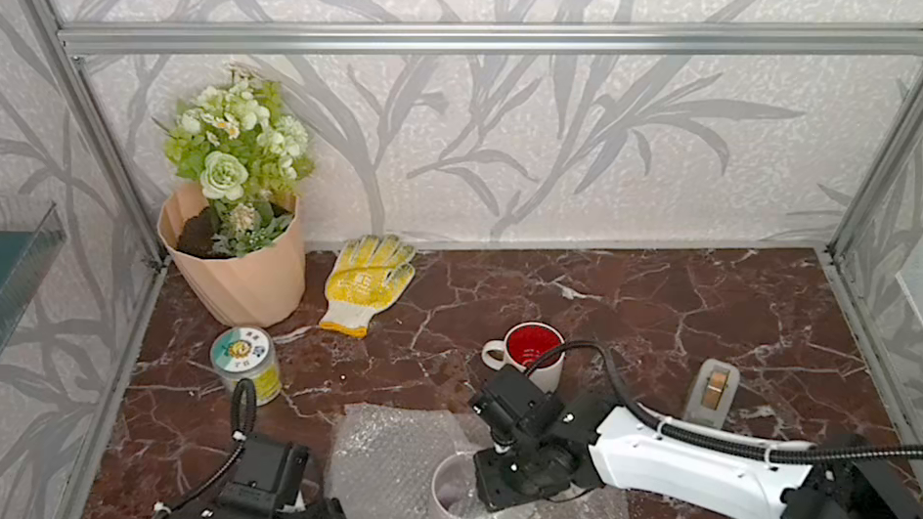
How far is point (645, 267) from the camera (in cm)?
120.7
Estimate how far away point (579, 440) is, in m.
0.63
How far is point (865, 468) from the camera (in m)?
0.50
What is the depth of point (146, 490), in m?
0.95
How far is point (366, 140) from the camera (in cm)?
111.1
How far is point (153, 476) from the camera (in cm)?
96.5
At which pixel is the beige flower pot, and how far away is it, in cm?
(264, 283), 100.2 cm
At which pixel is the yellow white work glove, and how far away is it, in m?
(370, 274), 1.177 m
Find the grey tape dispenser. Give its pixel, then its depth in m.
(717, 381), 0.994 m
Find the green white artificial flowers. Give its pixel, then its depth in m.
(248, 162), 0.963 m
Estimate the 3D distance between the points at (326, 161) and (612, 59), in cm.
45.8
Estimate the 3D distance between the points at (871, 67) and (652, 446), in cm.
75.8
